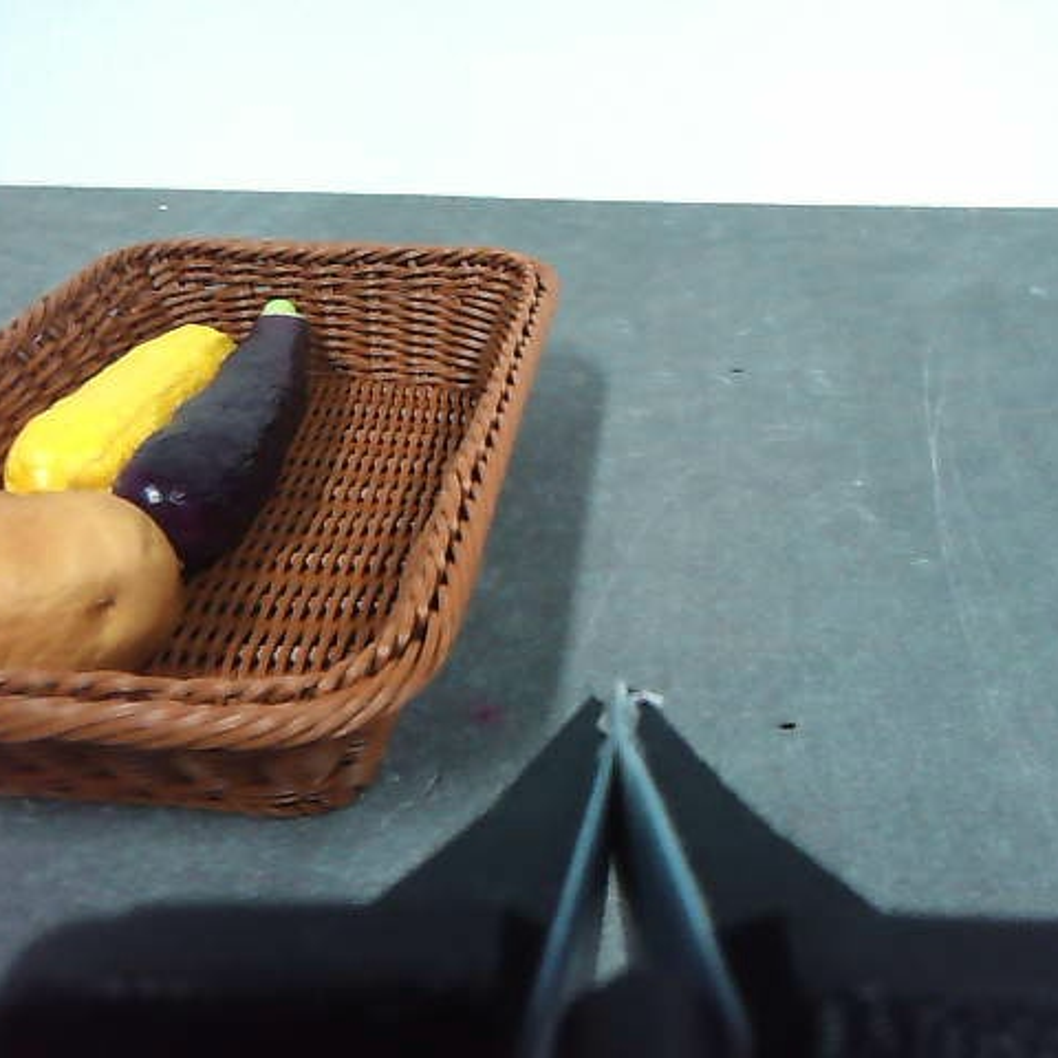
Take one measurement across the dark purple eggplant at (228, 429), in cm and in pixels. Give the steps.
Actual size ~ 4.0 cm
Opposite edges: (193, 398), (279, 474)
Size in the image = sqrt((279 - 193)**2 + (474 - 398)**2) = 115 px
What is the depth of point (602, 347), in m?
0.516
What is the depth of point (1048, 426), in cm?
45.2
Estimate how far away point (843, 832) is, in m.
0.263
